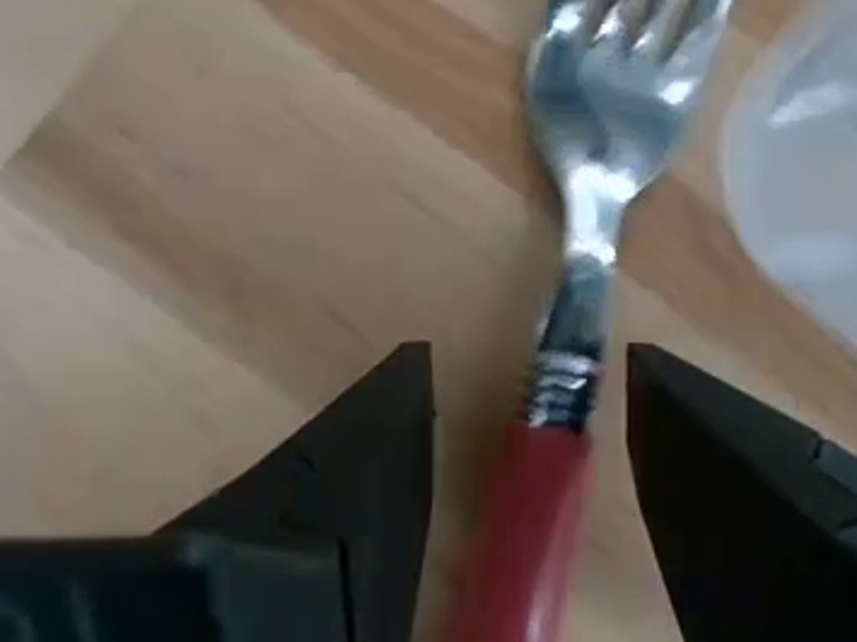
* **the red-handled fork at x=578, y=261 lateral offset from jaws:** 6 millimeters to the right
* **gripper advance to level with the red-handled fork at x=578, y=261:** 12 millimeters
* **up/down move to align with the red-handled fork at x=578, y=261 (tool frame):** 11 millimeters up
